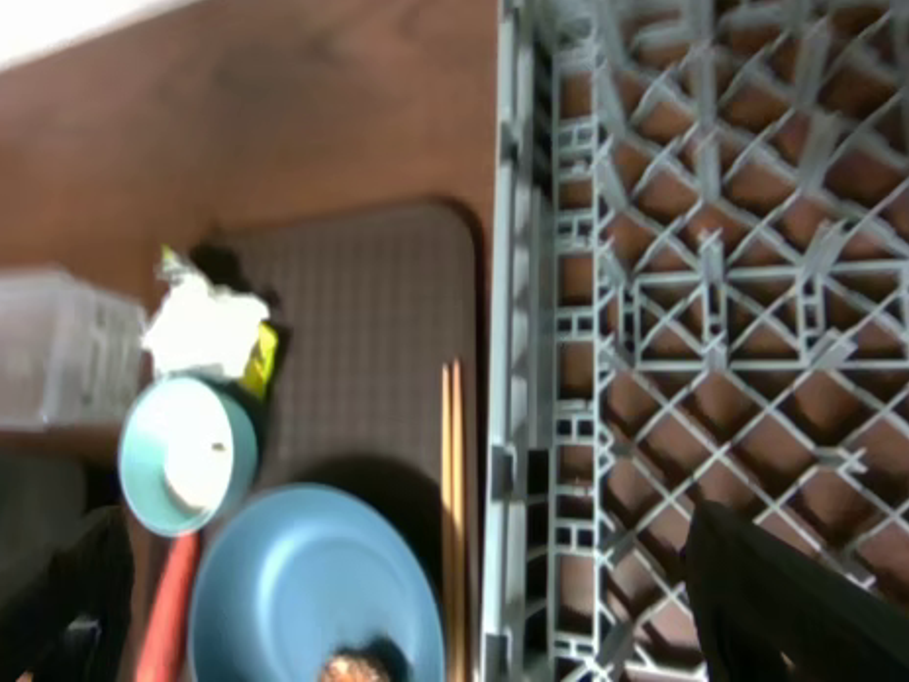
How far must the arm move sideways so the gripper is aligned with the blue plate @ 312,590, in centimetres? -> Looks like 7.8 cm to the left.
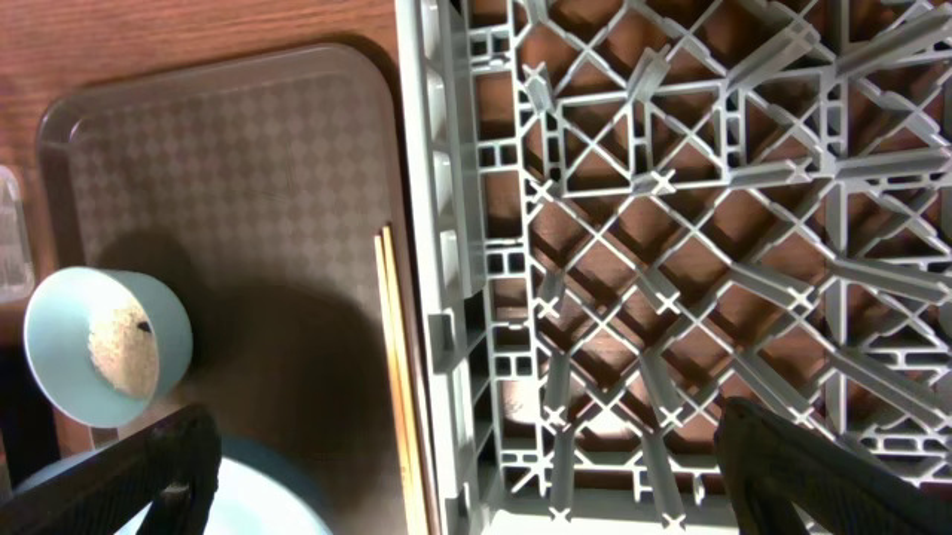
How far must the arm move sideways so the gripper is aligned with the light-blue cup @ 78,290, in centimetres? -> Looks like 30.2 cm to the left.
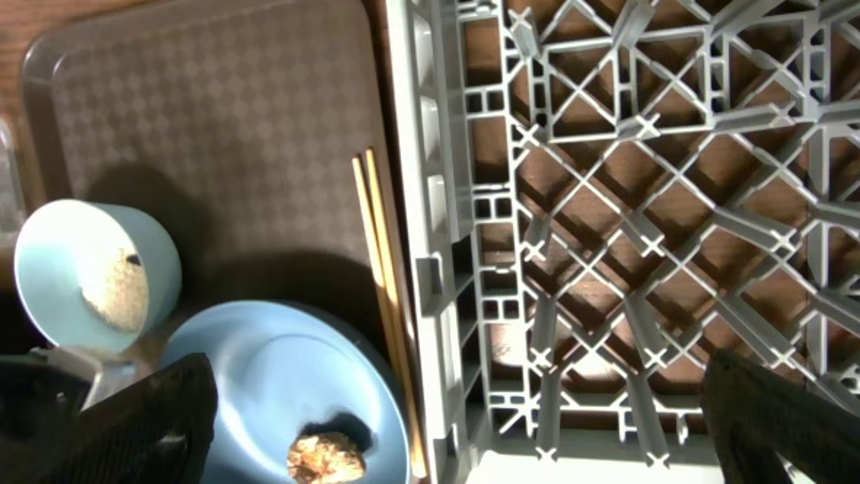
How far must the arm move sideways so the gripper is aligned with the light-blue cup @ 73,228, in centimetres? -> Looks like 29.8 cm to the left.
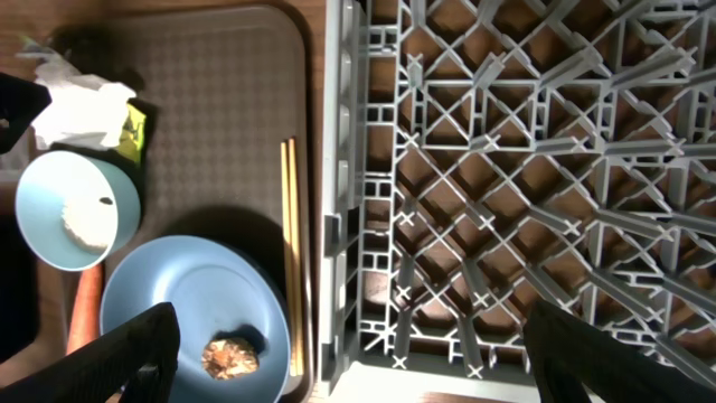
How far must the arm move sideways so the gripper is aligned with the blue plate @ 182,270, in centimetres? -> Looks like 18.4 cm to the left.
